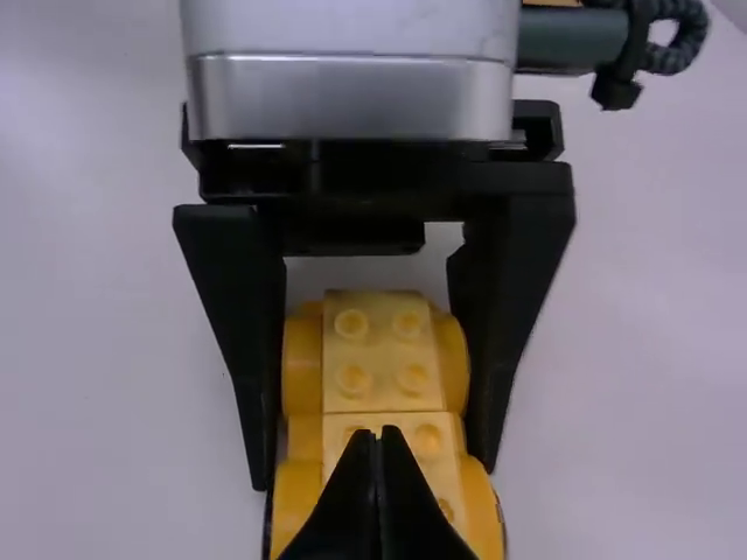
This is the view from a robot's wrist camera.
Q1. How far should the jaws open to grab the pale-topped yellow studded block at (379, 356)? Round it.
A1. Approximately 3 centimeters.

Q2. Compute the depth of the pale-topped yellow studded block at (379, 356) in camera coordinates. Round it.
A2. I'd estimate 13 centimeters.

